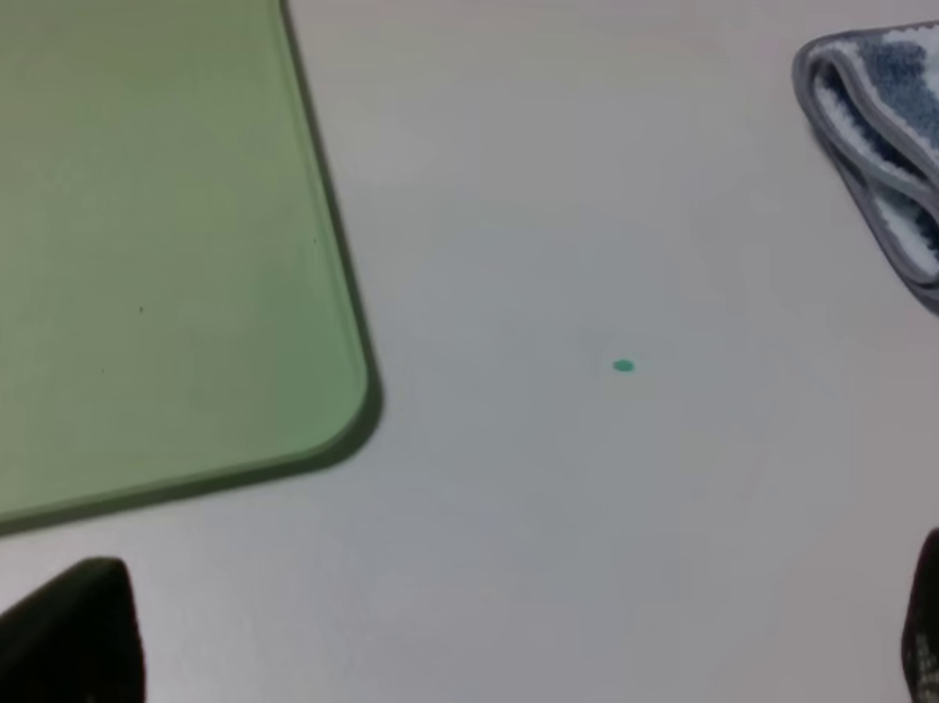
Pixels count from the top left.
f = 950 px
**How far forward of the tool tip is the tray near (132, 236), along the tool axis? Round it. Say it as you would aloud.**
twelve inches

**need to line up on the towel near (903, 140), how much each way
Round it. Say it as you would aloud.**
right seven inches; up zero inches

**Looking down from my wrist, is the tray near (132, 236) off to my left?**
yes

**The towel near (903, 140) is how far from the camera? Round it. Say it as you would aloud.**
seventeen inches

